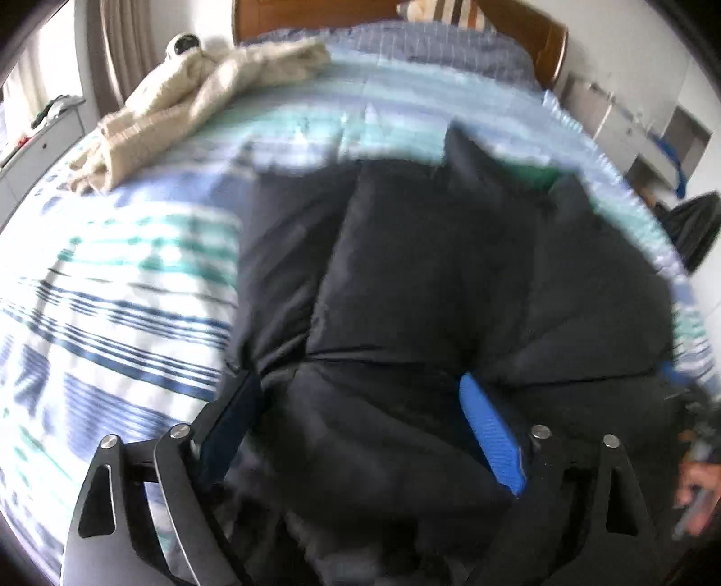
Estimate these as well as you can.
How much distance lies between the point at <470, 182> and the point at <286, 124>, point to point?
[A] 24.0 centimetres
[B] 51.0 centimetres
A
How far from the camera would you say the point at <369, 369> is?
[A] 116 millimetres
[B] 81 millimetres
A
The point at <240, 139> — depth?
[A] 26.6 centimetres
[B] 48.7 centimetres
A
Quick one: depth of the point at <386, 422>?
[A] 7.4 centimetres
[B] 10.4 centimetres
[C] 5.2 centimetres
B
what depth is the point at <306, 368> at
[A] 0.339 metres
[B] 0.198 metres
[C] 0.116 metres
C
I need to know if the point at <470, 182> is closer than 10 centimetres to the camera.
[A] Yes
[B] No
B
